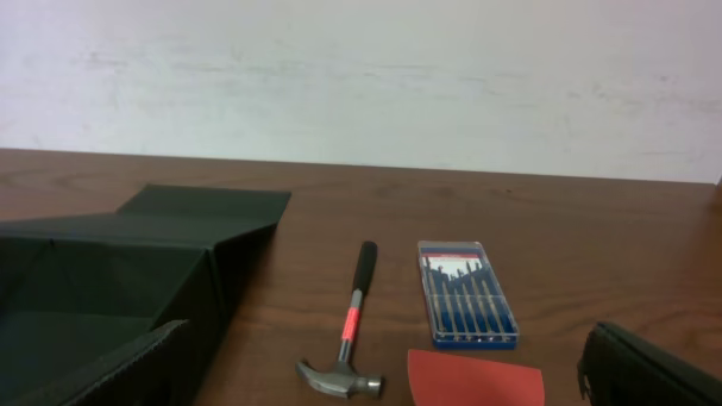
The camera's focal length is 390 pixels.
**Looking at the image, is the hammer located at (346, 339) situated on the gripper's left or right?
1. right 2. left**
2.

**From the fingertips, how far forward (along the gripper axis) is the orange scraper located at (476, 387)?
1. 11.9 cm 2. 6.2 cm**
1.

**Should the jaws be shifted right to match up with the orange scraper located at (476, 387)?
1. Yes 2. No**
1.

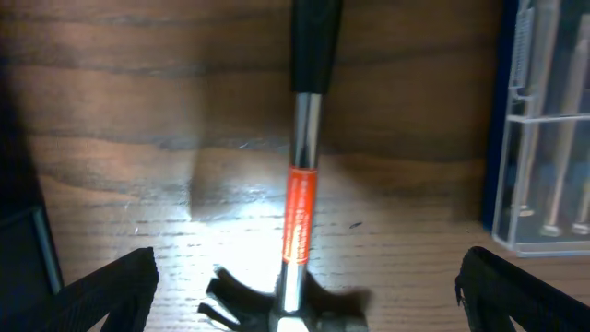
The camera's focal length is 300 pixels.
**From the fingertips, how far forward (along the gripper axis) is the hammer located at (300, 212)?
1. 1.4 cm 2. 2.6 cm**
1.

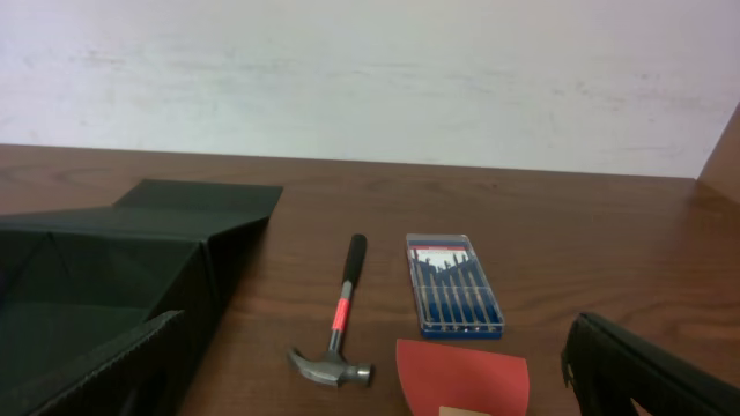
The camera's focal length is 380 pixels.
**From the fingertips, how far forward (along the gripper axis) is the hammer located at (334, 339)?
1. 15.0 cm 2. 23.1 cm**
1.

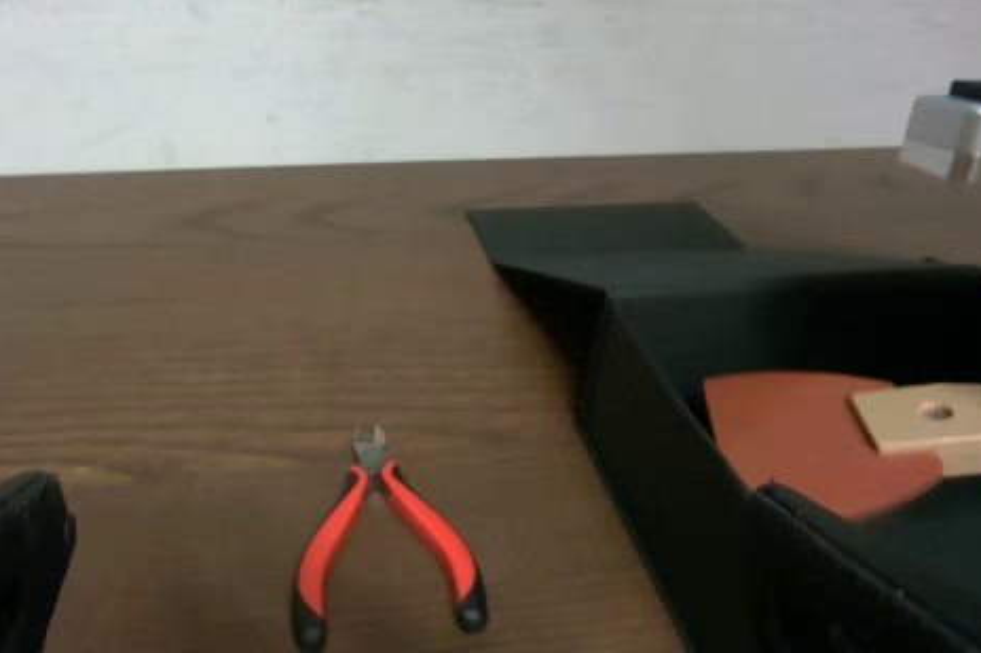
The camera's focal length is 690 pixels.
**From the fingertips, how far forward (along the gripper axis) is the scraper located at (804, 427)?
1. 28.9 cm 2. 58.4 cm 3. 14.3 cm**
3.

